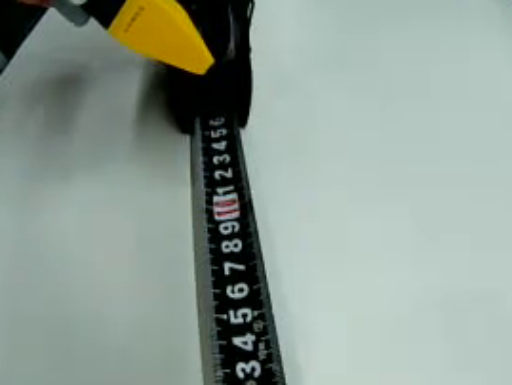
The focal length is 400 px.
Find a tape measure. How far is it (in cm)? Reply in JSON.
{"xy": [242, 353], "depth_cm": 12.4}
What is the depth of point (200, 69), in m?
0.18
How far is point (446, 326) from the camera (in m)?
0.15
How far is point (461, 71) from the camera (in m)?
0.26
